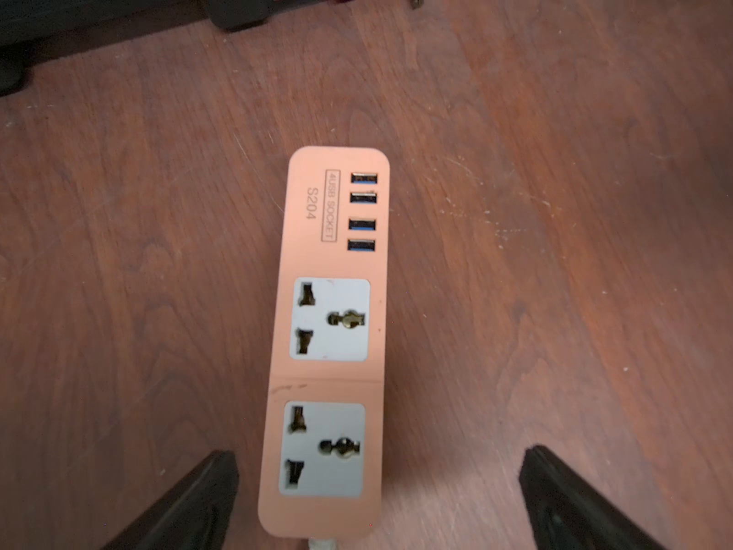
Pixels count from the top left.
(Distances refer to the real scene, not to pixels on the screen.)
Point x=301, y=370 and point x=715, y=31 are 31.2 cm apart.
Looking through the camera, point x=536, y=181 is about 17.5 cm away.
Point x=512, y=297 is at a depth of 16.2 cm.
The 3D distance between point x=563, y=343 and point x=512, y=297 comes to 3.4 cm.
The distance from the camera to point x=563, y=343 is 15.7 cm.
